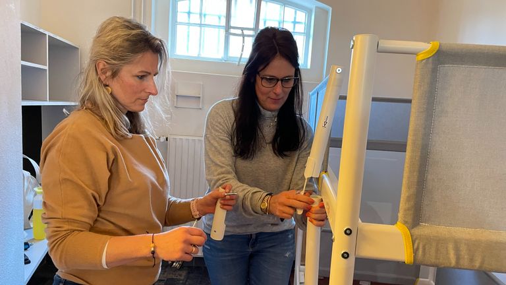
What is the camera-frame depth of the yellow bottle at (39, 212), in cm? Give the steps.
Edges: (35, 188), (39, 240)
True size parallel to the image plane: about 25.2 cm
Size in the image = sqrt((39 - 35)^2 + (240 - 188)^2) = 52 px
Focal length: about 340 px
Depth = focal length * true size / size in the image = 340 * 25.2 / 52 = 164.8 cm
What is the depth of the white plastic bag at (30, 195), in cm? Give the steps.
Edges: (26, 155), (28, 228)
True size parallel to the image plane: about 35.6 cm
Size in the image = sqrt((28 - 26)^2 + (228 - 155)^2) = 73 px
Depth = focal length * true size / size in the image = 340 * 35.6 / 73 = 165.8 cm
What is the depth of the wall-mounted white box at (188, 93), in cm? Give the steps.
Edges: (174, 95), (202, 95)
True size parallel to the image plane: about 19.4 cm
Size in the image = 202 - 174 = 28 px
Depth = focal length * true size / size in the image = 340 * 19.4 / 28 = 235.6 cm
